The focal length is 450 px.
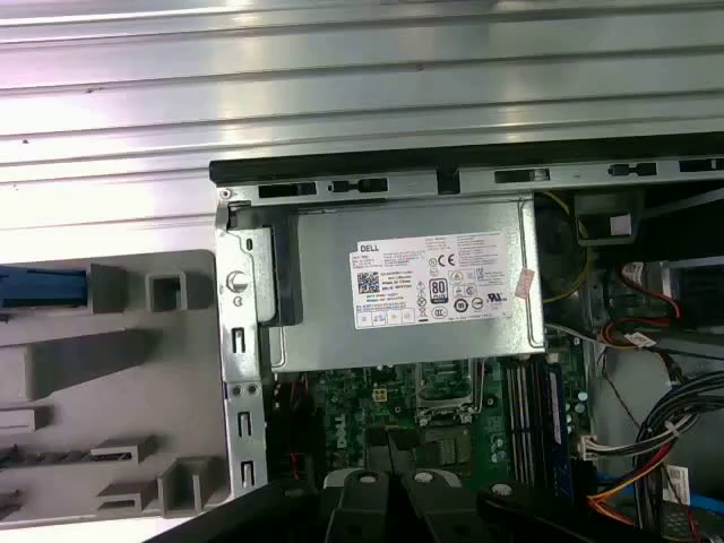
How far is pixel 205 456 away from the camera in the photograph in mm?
359

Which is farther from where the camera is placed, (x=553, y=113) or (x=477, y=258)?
(x=553, y=113)

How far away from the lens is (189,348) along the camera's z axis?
14.37 inches

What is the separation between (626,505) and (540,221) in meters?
0.22

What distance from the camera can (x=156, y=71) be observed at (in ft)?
1.25

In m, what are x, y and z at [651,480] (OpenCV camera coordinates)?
(0.205, 0.143, 0.312)

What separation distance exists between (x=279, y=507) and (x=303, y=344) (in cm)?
11.9

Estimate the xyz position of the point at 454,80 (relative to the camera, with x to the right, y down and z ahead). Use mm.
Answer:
(83, -170, 389)

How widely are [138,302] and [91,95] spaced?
184mm

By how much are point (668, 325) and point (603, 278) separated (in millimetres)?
62

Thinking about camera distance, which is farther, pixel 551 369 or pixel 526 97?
pixel 526 97

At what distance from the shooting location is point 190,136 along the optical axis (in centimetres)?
38.1

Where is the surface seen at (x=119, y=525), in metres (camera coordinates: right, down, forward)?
(-0.198, 0.205, 0.365)

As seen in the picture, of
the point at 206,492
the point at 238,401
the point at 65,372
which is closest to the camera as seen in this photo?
the point at 238,401

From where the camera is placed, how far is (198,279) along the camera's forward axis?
13.80 inches

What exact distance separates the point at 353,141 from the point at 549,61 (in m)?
0.19

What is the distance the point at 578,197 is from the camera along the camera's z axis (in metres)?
0.23

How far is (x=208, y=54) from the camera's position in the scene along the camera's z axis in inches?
15.12

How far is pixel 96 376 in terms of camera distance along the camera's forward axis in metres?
0.30

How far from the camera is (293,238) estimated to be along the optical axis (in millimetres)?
218

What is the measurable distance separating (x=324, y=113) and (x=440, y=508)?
1.138 ft

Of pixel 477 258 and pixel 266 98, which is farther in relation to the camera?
pixel 266 98

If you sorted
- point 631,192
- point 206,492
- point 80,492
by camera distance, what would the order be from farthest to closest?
point 80,492
point 206,492
point 631,192
